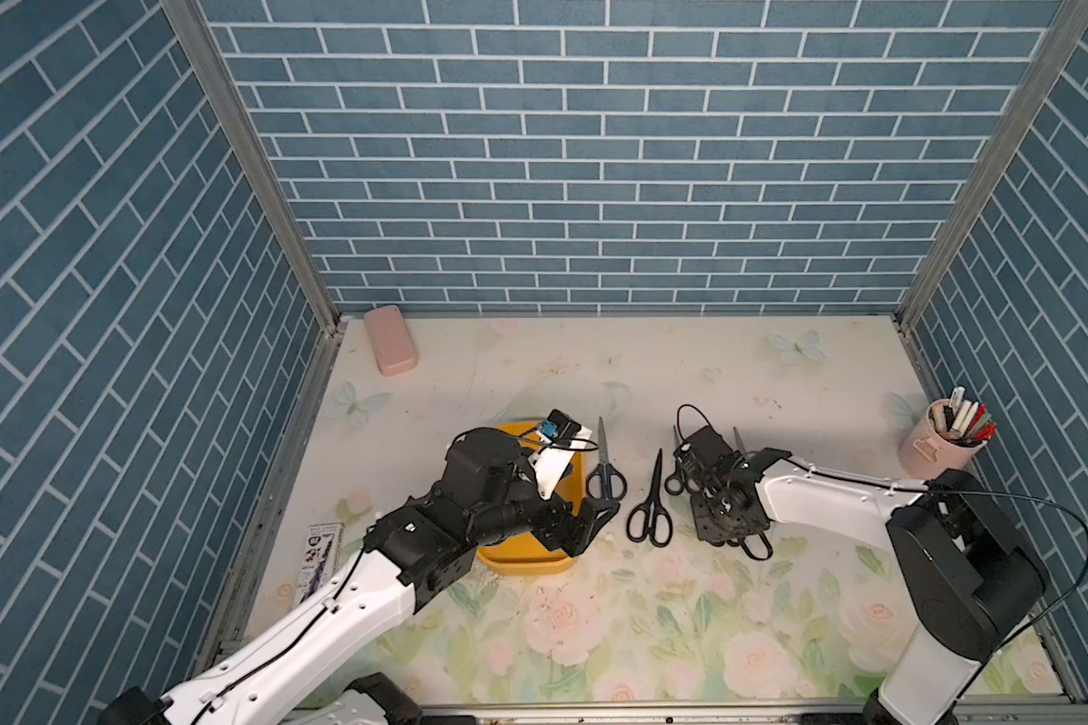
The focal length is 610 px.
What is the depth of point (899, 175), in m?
1.03
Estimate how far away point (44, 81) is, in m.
0.62
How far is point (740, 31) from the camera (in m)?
0.85
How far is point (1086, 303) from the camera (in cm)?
82.2
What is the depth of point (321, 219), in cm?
109.0
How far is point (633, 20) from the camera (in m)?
0.83
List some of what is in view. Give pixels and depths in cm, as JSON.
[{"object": "pens in cup", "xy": [961, 419], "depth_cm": 95.7}, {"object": "pink pencil case", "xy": [394, 349], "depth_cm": 116.5}]
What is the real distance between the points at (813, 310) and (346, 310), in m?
0.97
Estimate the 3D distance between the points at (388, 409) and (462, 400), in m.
0.13
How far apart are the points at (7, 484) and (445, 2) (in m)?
0.74
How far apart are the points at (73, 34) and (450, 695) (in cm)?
88.3
